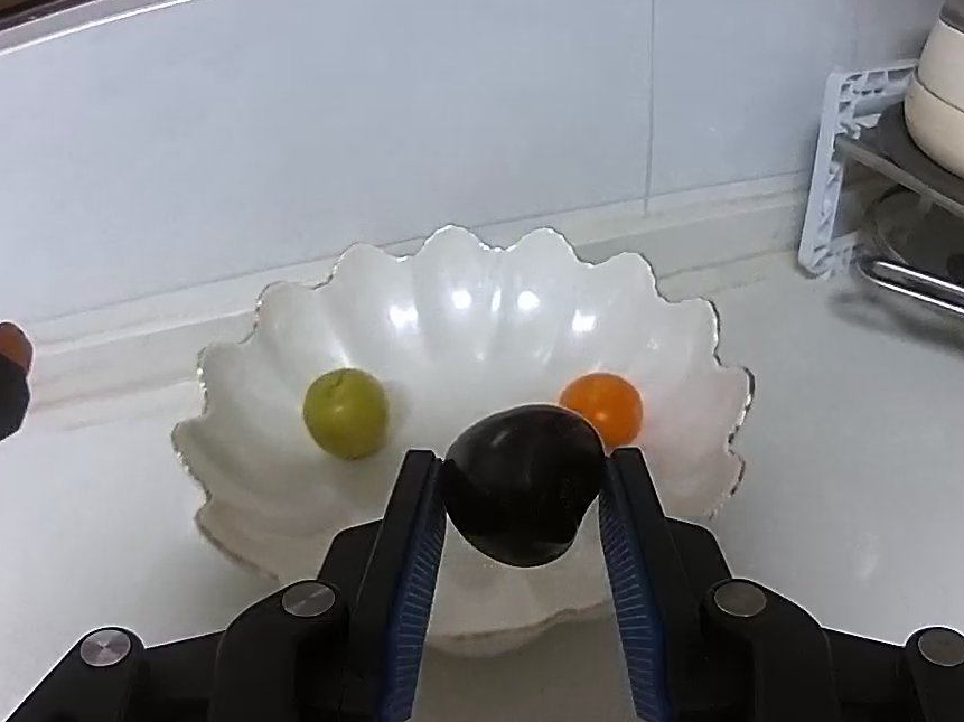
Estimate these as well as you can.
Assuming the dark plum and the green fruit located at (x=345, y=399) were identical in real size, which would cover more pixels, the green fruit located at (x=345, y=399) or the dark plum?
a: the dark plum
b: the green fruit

a: the dark plum

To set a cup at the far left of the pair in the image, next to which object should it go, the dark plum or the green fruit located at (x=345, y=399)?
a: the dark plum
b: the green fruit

b: the green fruit

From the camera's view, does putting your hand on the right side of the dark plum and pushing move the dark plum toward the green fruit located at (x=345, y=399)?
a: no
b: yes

b: yes

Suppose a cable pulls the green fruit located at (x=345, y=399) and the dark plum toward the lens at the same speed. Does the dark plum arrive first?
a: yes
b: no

a: yes

